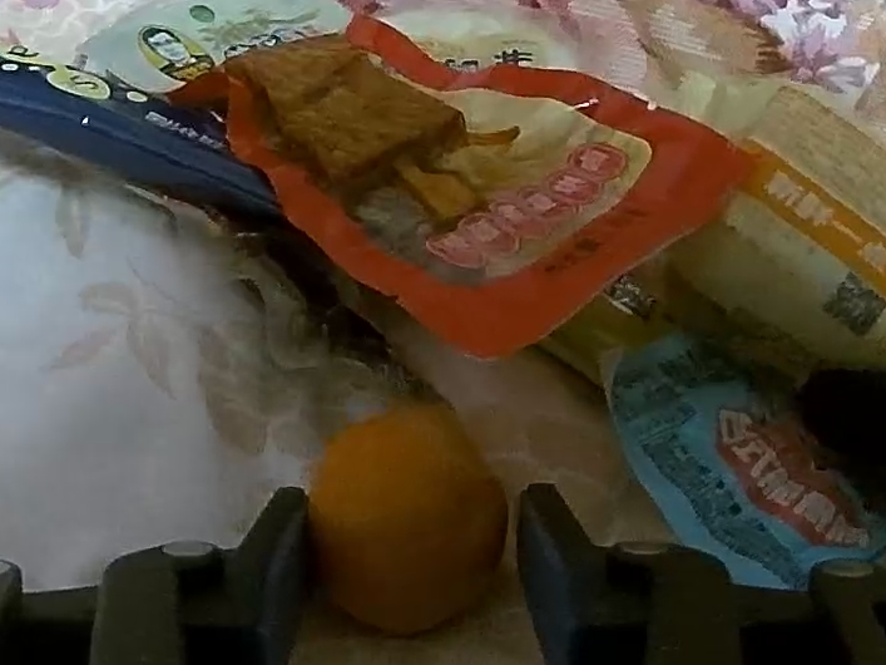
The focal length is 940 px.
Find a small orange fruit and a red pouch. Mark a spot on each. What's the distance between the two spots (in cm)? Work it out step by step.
Small orange fruit: at (409, 516), depth ≈ 13.8 cm
Red pouch: at (514, 210), depth ≈ 18.3 cm
Offset in the image plane ≈ 5.3 cm
Depth offset = 18.3 - 13.8 = 4.5 cm
Distance = √(offset in the image plane² + depth offset²) = √(5.3² + 4.5²) = 7.0 cm
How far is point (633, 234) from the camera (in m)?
0.17
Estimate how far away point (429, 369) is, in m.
0.20
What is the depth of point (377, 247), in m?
0.18
